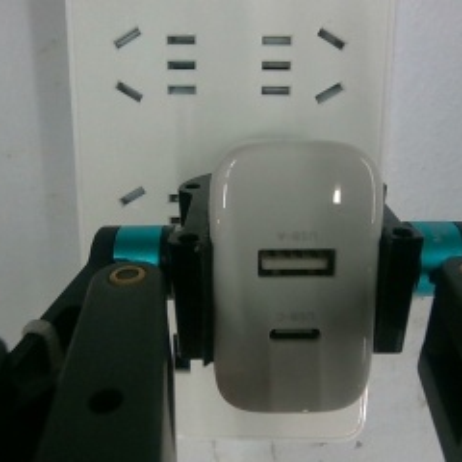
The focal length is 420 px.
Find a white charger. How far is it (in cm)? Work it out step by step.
Location: (297, 189)
Edge pixels: (296, 141), (296, 410)
Span in pixels = 410 - 141 = 269 px
Real span ~ 4.7 cm
Distance from the camera = focal length * real span / span in pixels = 420 * 4.7 / 269 = 7.3 cm
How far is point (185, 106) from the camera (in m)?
0.113
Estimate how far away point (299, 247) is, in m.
0.069
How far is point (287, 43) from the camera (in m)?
0.109
